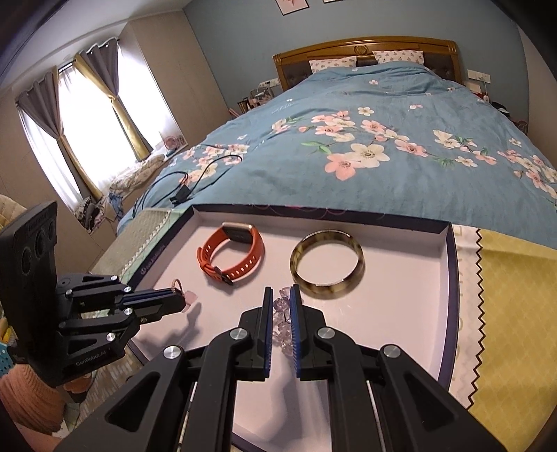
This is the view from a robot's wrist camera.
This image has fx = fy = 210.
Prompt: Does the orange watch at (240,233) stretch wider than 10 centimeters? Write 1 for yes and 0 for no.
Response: 0

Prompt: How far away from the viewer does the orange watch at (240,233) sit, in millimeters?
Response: 213 millimeters

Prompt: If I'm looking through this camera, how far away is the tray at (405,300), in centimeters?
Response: 13.3 centimeters

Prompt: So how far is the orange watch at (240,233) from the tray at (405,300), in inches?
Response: 6.4 inches

